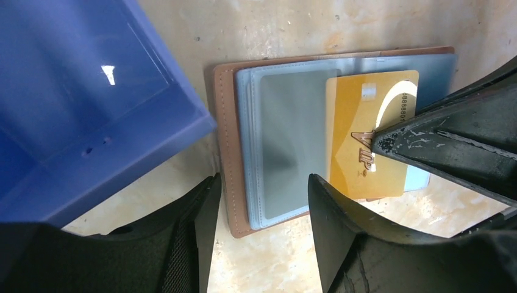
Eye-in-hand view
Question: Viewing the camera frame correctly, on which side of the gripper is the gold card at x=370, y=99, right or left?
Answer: right

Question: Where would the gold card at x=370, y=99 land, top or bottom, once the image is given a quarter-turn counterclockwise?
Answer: top

